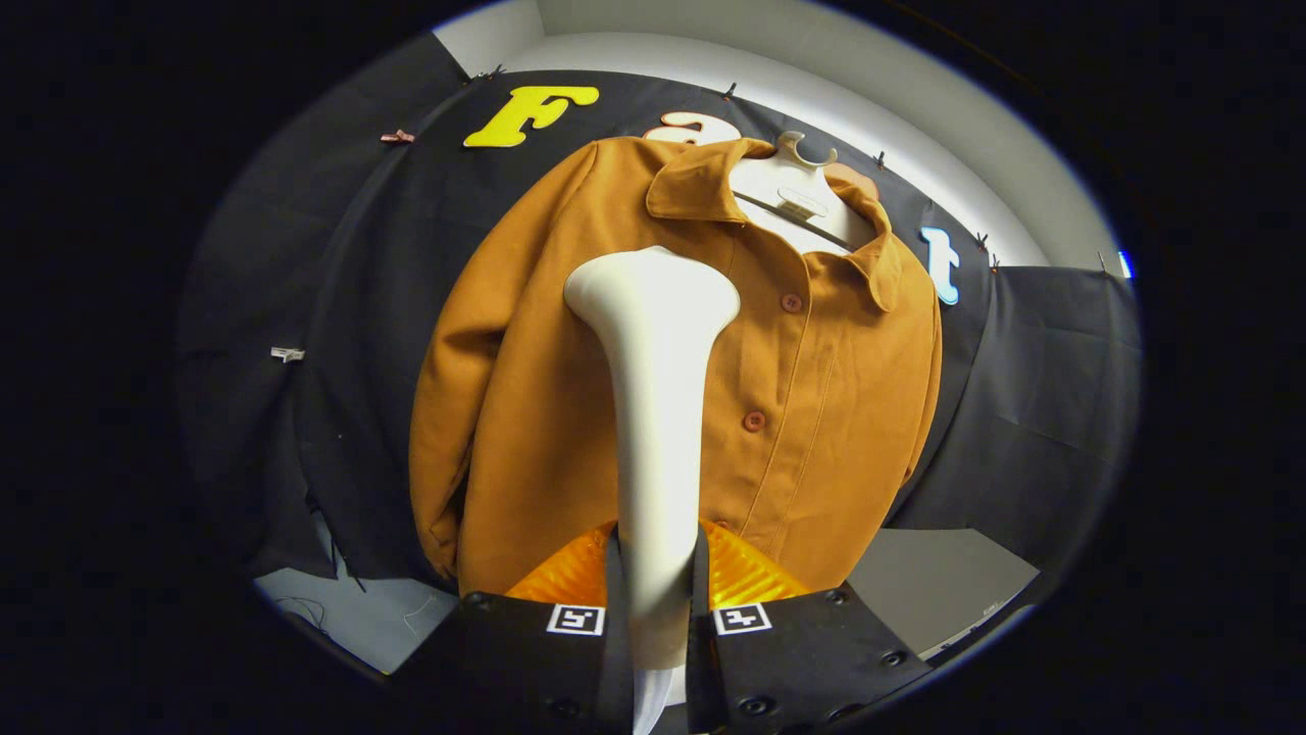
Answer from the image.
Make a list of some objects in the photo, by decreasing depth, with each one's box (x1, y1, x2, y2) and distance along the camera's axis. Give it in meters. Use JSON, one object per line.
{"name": "brown button-up jacket", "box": [409, 137, 941, 593], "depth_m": 0.225}
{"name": "white clothes hanger", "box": [730, 131, 876, 255], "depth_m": 0.220}

